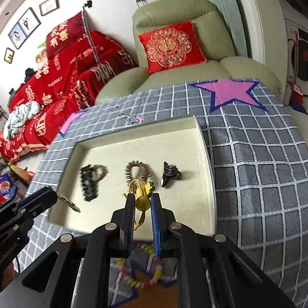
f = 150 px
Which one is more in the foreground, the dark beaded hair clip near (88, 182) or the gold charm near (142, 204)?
The gold charm
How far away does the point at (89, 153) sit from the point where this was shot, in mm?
338 millimetres
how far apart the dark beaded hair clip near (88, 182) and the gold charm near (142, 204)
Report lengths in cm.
18.3 centimetres
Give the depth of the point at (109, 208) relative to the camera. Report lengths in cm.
22.7 centimetres
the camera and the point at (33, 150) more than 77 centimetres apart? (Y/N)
Y
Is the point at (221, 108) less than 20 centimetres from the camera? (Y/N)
N
